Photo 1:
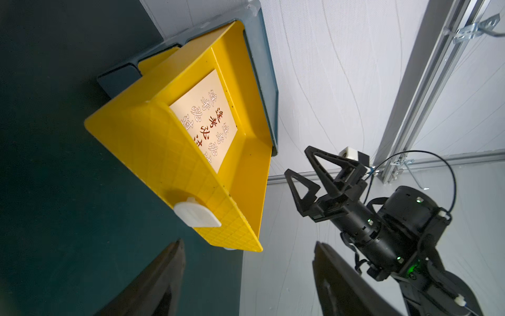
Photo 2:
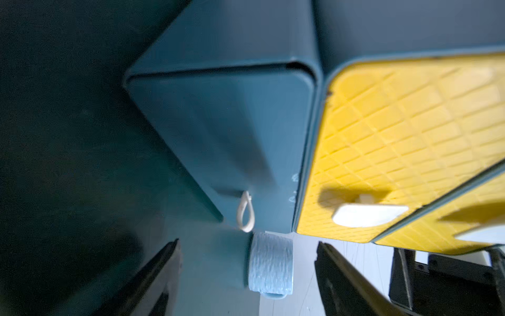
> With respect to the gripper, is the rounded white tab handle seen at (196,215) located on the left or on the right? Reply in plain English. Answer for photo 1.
Confirmed: left.
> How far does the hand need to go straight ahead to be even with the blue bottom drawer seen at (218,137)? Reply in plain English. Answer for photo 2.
Looks like 0.4 inches.
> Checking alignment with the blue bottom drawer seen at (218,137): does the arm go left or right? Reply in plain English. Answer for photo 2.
Left for the blue bottom drawer seen at (218,137).
